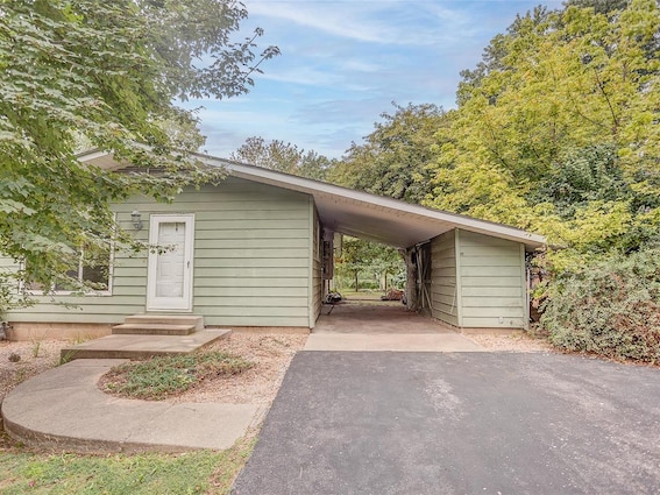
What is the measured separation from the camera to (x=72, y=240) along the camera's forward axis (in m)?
2.87

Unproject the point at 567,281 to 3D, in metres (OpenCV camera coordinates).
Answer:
(3.60, 0.51, 5.73)

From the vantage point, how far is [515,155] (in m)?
10.00

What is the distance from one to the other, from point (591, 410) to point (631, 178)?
6.44m

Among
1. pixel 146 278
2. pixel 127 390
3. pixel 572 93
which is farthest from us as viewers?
pixel 572 93

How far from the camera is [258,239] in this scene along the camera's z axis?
6570mm

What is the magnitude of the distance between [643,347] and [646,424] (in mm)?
2320

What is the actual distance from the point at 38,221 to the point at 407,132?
1479 centimetres

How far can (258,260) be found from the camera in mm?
6543

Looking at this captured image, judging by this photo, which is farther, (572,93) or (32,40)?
(572,93)

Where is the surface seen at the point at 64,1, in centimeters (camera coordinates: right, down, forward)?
(-236, -218, 317)

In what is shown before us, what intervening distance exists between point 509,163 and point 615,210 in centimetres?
355

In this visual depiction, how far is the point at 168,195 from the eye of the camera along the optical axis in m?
3.92

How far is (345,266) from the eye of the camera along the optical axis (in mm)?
19814

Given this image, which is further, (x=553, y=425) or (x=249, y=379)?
(x=249, y=379)

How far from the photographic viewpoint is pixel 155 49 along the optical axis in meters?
4.26

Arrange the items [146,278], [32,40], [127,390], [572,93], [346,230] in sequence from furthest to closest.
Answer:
1. [346,230]
2. [572,93]
3. [146,278]
4. [127,390]
5. [32,40]

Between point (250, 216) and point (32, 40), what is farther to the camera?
point (250, 216)

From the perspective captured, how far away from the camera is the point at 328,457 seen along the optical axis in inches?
88.9

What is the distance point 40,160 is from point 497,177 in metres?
9.38

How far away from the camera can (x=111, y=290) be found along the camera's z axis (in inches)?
256

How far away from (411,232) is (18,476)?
301 inches

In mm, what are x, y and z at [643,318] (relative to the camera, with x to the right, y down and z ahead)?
(3907, 889, 4757)
